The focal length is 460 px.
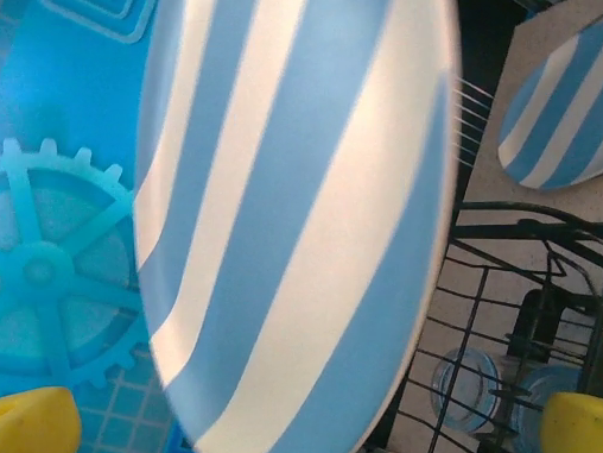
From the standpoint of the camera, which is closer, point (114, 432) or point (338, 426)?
point (338, 426)

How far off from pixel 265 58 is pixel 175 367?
0.424 ft

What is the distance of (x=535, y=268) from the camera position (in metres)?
0.514

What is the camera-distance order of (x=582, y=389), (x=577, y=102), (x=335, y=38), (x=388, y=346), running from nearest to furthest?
(x=388, y=346), (x=335, y=38), (x=582, y=389), (x=577, y=102)

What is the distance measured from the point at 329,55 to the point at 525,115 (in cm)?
54.0

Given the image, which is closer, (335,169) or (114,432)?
(335,169)

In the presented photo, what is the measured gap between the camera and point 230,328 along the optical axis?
0.154 metres

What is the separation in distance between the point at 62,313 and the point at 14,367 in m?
0.074

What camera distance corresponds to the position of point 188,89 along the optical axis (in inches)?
7.59

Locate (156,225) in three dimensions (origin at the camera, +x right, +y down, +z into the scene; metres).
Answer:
(-0.070, 0.000, 0.223)

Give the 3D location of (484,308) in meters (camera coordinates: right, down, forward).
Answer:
(0.224, 0.100, 0.558)

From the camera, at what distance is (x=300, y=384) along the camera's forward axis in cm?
11.3

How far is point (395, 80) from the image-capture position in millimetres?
87

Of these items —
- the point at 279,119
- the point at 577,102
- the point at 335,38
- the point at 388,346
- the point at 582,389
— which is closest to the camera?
the point at 388,346

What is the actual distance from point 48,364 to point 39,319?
0.051 m

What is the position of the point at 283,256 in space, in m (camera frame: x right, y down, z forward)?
(-0.005, 0.008, 0.124)

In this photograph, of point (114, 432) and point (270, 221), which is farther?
point (114, 432)

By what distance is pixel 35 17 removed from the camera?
497mm

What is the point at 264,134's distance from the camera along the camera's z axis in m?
0.135

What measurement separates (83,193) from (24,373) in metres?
0.206

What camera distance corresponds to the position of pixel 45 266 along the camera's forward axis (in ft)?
1.635

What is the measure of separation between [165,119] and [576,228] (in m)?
0.185

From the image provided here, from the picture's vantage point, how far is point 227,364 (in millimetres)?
156
